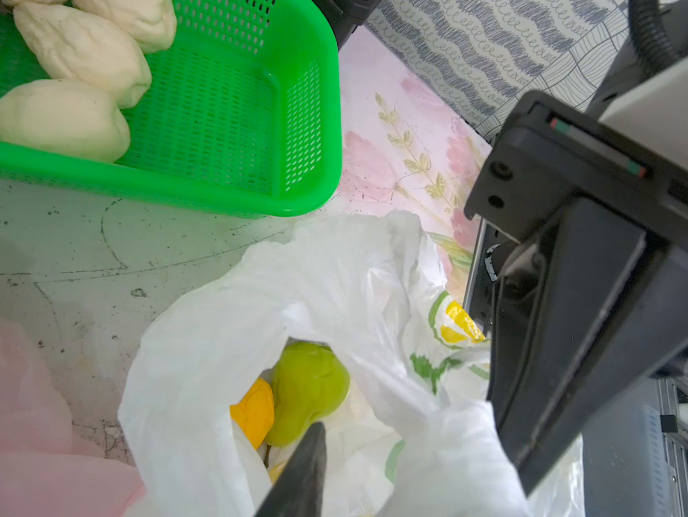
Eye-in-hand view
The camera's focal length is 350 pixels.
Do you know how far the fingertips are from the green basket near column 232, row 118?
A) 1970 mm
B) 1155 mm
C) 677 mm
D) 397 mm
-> D) 397 mm
